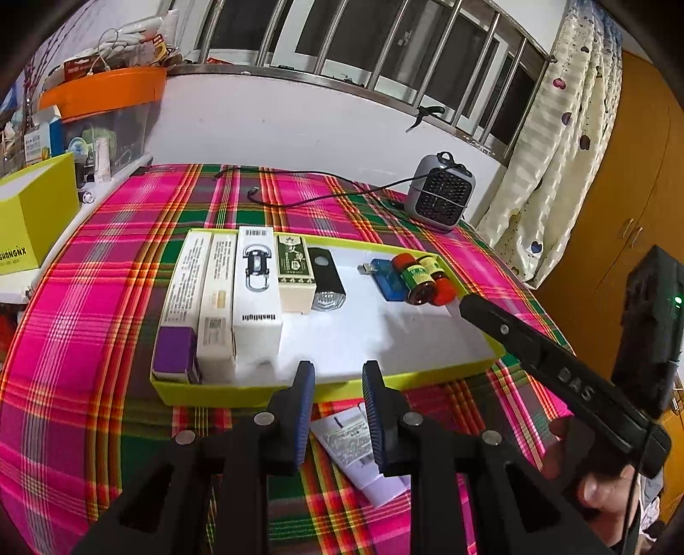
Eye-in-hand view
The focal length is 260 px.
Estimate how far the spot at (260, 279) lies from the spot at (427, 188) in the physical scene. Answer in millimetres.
376 mm.
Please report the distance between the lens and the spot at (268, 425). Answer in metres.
0.075 m.
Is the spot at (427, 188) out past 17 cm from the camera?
Yes.
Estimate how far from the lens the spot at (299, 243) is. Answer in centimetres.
23.0 cm.
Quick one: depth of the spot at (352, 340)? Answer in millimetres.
213 mm.
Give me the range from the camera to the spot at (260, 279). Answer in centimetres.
16.8 cm.
